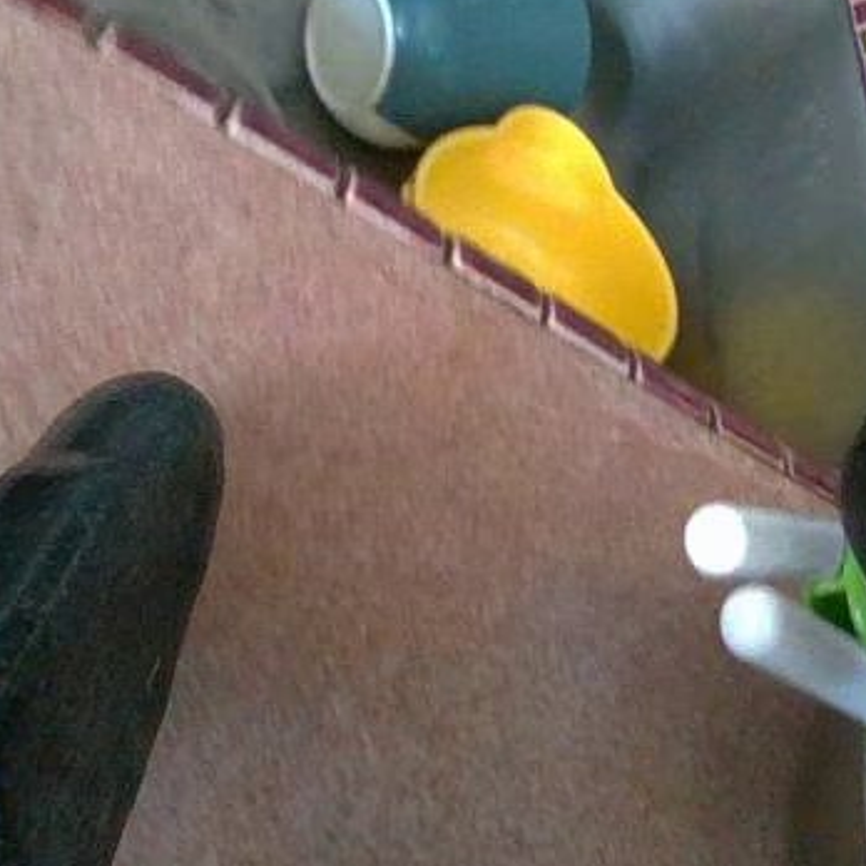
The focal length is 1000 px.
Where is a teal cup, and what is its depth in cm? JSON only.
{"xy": [436, 36], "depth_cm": 36.8}
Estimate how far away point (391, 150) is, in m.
0.406
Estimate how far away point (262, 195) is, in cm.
14.4
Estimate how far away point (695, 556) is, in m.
0.112
